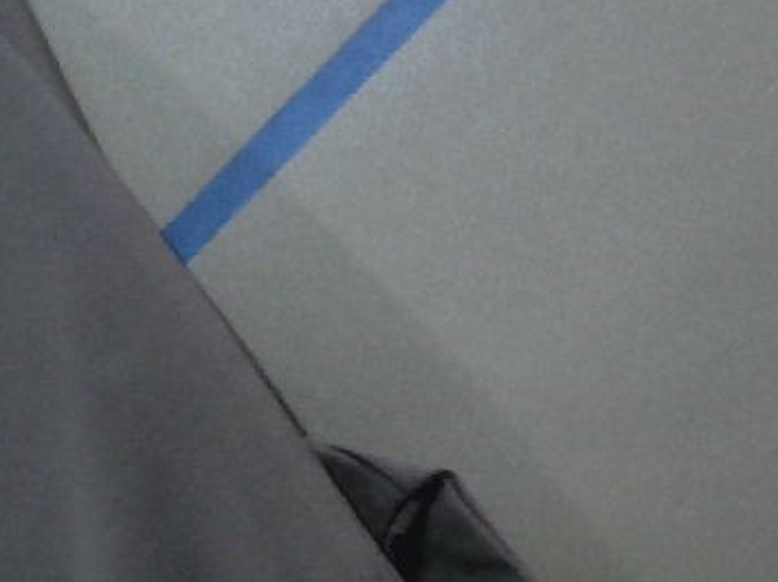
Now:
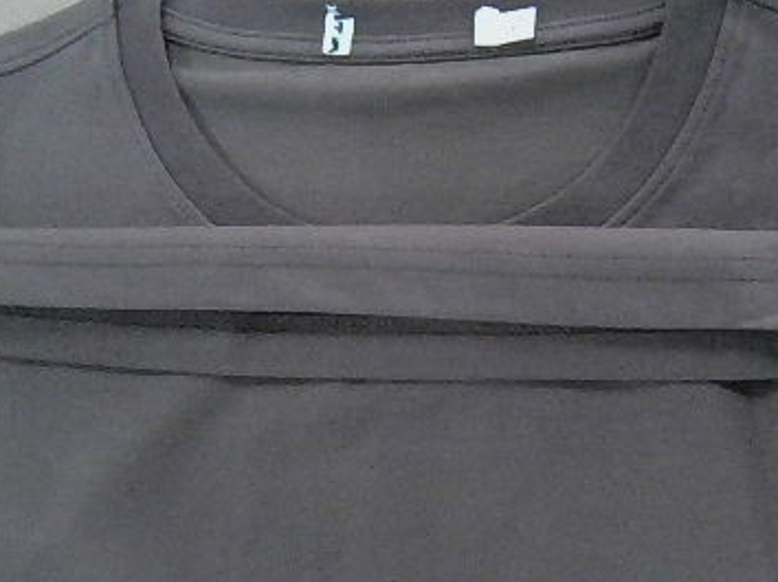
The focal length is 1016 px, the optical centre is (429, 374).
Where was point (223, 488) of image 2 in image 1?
out of view
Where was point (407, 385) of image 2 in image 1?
out of view
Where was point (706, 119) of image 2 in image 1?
out of view
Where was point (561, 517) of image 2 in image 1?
out of view
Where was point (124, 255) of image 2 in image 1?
out of view
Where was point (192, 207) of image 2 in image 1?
out of view
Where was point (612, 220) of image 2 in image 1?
out of view
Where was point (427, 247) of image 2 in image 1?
out of view
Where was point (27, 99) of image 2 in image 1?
out of view
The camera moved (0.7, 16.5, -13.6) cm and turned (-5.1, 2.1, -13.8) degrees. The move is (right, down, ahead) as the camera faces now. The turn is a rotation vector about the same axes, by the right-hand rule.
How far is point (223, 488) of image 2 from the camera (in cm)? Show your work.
Same point in image 1: out of view, so can't triangulate
Depth by eye ≈ 31.7 cm
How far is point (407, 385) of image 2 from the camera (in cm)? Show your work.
Same point in image 1: out of view, so can't triangulate
Depth by eye ≈ 31.3 cm
